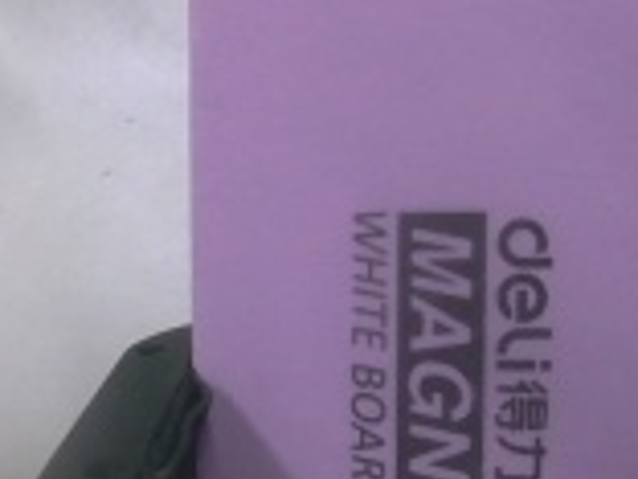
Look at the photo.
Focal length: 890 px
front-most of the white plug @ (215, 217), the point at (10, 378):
not in frame
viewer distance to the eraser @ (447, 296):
0.09 meters
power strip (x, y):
not in frame
